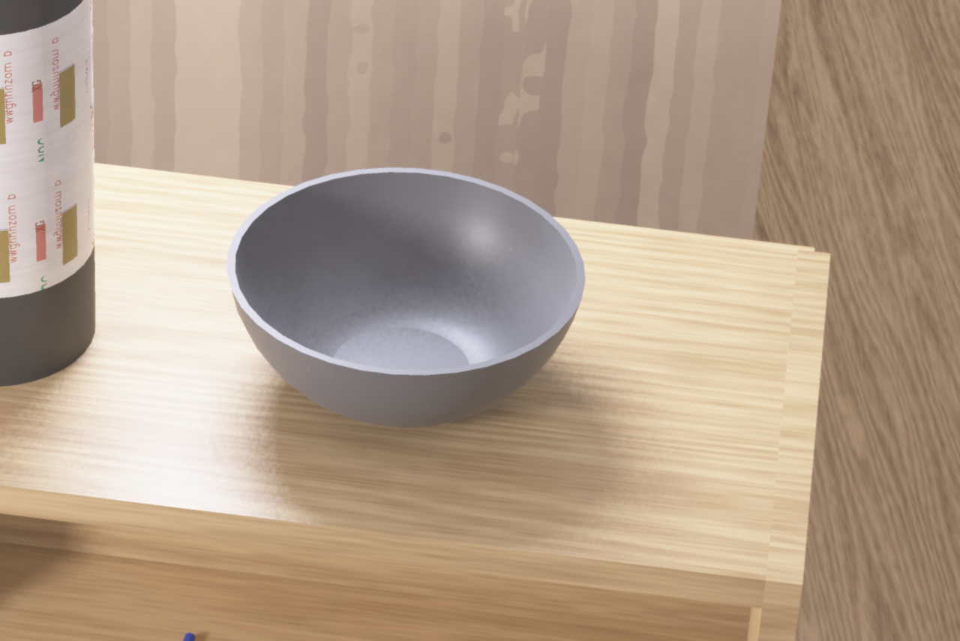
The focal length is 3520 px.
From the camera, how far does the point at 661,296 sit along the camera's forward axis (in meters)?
1.36

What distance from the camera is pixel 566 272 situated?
50.89 inches

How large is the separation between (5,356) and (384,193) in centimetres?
15.8

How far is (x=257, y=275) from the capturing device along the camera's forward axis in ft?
4.26

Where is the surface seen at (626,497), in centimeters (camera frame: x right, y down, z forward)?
(5.2, 6.3, 125.5)

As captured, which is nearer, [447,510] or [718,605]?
[447,510]

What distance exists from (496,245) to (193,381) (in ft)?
0.41

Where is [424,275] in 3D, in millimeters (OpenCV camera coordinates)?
(-21, -17, 1333)

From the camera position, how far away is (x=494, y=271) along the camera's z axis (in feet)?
4.35

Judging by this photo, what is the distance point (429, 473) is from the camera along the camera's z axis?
1260 mm

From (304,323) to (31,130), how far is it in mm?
141

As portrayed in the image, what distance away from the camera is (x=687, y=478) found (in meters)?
1.27

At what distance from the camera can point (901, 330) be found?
3.66 m

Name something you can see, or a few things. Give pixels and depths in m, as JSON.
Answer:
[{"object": "bowl", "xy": [404, 292], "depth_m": 1.332}]

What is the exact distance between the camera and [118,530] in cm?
151.5

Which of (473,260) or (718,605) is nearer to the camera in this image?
(473,260)

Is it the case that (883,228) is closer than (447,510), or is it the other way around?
(447,510)

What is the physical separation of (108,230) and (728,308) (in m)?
0.24
